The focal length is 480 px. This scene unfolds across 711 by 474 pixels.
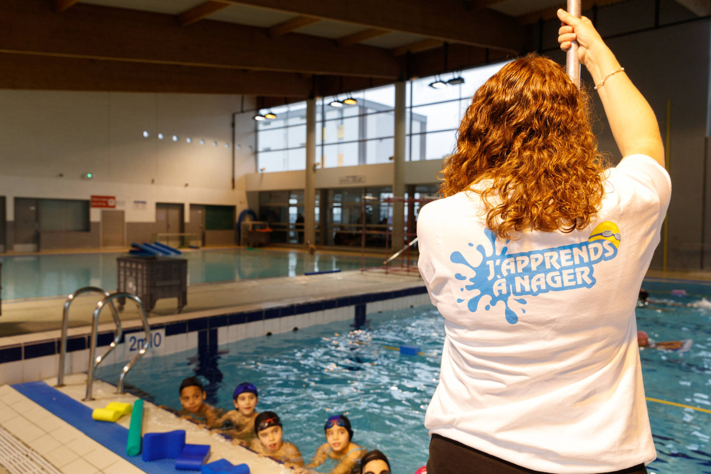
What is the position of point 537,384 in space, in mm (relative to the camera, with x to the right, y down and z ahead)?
(298, 242, 787)

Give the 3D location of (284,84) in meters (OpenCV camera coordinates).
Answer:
(-2.24, -4.78, 15.08)

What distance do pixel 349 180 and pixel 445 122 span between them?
4.26m

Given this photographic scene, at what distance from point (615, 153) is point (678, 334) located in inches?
302

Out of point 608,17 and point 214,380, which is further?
point 608,17

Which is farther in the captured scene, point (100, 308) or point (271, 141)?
point (271, 141)

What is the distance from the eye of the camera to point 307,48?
36.0ft

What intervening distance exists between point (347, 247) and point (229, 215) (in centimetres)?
659

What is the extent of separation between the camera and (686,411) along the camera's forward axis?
11.8 feet

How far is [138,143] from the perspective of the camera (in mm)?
18984

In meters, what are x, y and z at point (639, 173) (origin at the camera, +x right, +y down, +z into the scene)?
(0.47, -0.10, 0.79)

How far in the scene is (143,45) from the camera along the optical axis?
8188 mm

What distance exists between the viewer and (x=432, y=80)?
16.1 meters

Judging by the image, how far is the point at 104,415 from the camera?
2.74m

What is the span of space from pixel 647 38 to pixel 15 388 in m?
13.9

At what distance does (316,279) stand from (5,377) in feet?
19.2

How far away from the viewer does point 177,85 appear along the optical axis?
10492mm

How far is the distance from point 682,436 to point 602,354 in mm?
3223

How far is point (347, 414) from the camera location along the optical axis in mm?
3670

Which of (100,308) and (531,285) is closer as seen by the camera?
(531,285)

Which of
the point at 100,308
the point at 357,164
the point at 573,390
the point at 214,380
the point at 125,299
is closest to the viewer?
the point at 573,390

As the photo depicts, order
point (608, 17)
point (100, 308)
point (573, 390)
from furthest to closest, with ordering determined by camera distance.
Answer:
1. point (608, 17)
2. point (100, 308)
3. point (573, 390)

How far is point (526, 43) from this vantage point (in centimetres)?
1265
